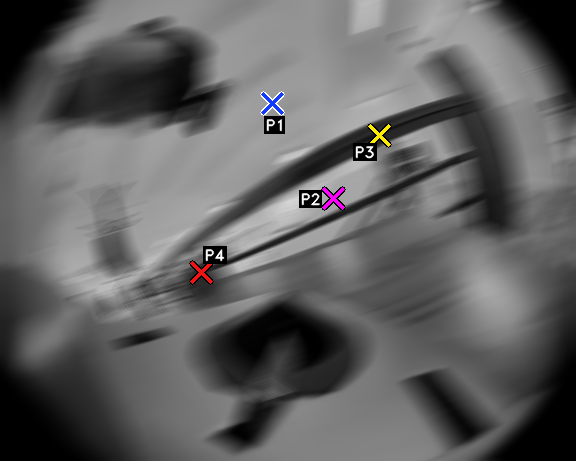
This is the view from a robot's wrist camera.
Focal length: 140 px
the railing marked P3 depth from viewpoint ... 37.2 cm
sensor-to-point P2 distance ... 190.7 cm
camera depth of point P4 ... 56.4 cm
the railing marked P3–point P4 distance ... 92.6 cm
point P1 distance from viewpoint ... 288.5 cm
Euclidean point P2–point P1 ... 324.3 cm
